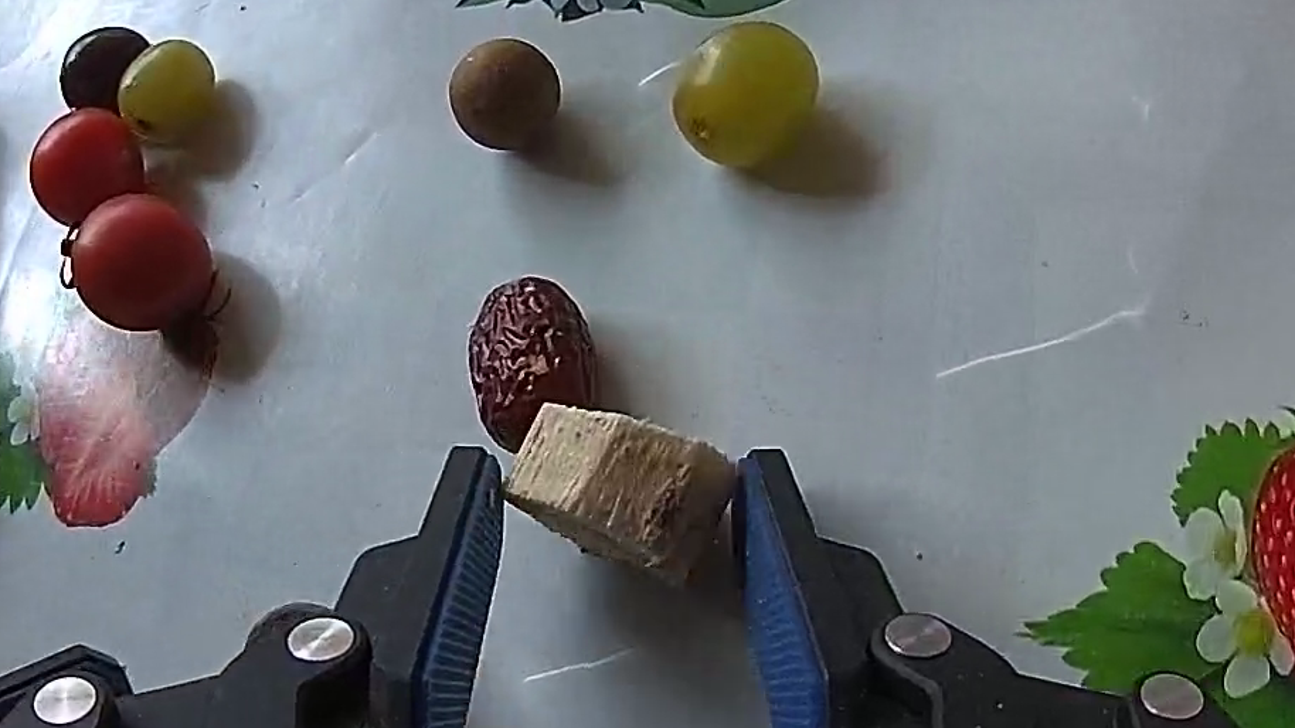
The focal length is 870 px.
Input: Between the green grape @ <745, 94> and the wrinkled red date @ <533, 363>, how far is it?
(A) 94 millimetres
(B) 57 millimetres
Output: B
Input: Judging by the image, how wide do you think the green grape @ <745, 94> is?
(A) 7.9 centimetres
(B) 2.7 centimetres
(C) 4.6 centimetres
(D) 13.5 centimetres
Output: B
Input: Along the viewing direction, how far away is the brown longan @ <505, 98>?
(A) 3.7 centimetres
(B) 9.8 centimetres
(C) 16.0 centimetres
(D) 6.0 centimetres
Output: C
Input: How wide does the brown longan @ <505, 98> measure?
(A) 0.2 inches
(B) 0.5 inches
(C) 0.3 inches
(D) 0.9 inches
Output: D
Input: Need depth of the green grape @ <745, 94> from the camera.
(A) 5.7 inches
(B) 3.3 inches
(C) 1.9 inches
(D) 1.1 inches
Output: A
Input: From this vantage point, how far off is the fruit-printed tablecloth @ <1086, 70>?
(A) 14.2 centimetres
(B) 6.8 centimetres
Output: A
